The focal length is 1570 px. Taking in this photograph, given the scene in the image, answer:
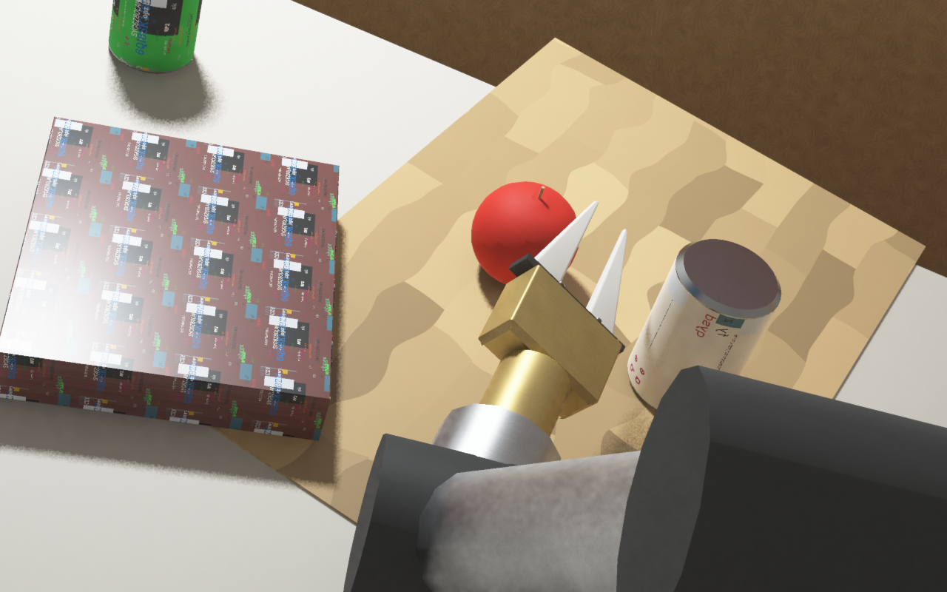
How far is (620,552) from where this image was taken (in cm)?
56.9

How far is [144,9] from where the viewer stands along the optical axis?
1.166 m

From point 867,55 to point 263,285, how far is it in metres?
0.758

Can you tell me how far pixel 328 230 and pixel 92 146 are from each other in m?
0.172

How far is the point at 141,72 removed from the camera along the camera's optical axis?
3.968 ft

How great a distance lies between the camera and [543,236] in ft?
3.580

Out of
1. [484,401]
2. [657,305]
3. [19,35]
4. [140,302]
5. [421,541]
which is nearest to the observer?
[421,541]

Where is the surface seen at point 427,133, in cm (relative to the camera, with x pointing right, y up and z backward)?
(-3.7, 12.9, -124.5)

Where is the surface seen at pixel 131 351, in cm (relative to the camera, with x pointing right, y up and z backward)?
(-20.7, -3.4, -95.0)

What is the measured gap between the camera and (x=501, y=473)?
75.4 cm

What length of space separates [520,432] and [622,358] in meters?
0.257

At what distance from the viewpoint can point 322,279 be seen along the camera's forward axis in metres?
1.037

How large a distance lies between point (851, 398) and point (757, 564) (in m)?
0.690

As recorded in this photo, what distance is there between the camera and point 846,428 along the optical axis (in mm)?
510

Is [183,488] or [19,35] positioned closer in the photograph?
[183,488]

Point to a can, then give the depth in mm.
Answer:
[704,316], 1018 mm

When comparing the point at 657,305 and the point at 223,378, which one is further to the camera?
the point at 657,305

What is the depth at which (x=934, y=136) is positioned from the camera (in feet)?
5.091
